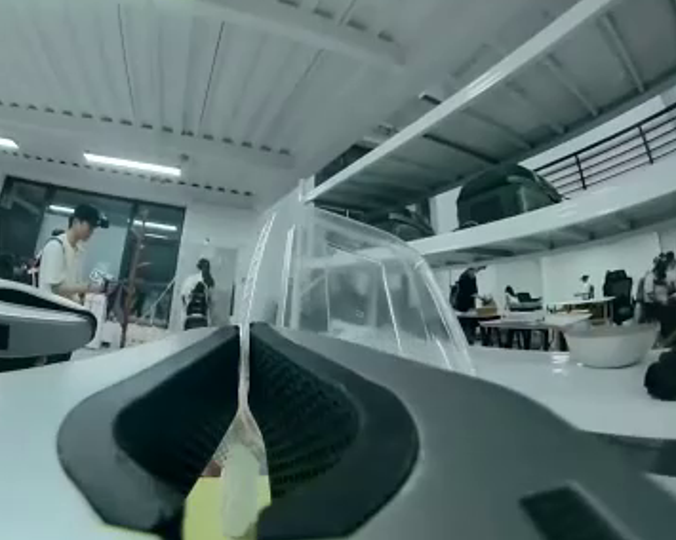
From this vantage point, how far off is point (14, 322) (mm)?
110 mm
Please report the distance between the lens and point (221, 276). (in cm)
415 cm
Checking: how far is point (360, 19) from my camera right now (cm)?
141 cm
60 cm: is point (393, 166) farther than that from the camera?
yes
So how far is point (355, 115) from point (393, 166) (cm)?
121 cm
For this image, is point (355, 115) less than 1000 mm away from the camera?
no
